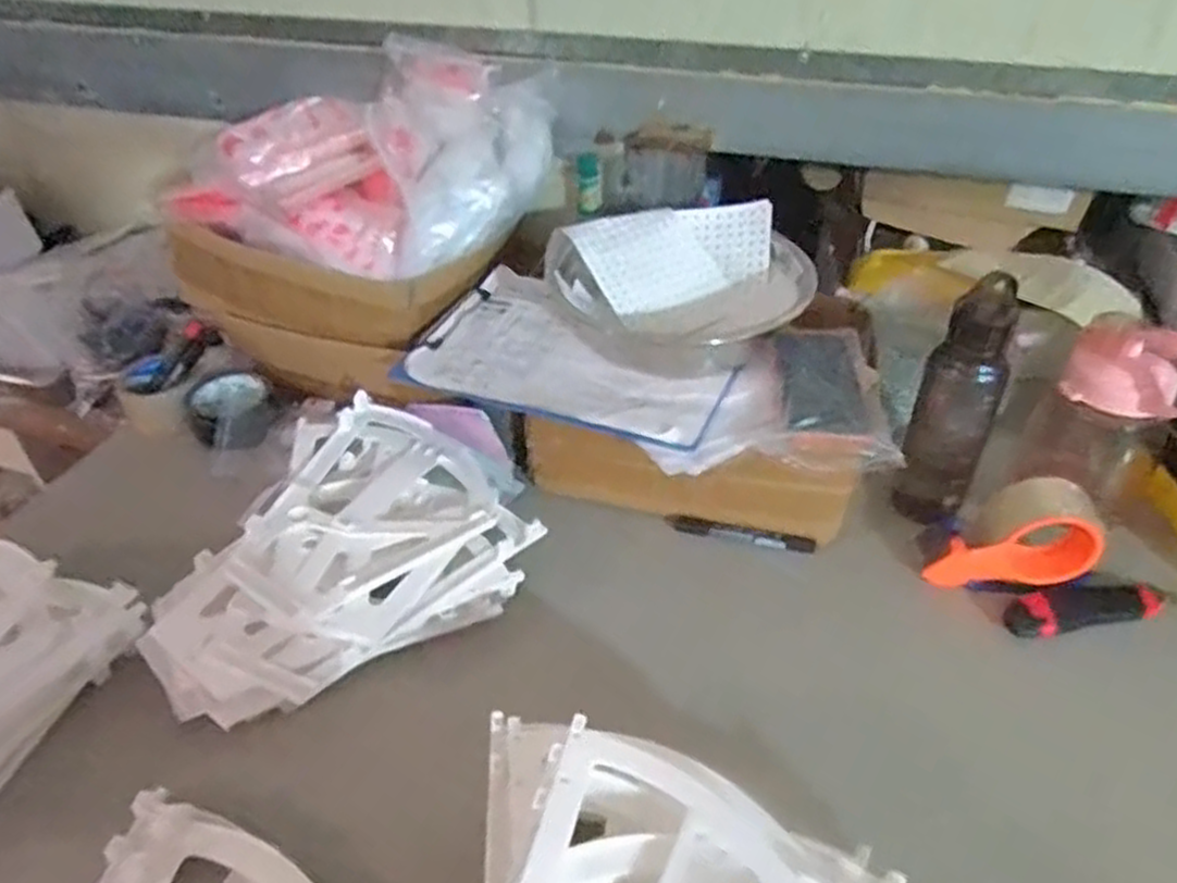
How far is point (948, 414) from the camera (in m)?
0.686
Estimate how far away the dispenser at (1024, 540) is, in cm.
71.6
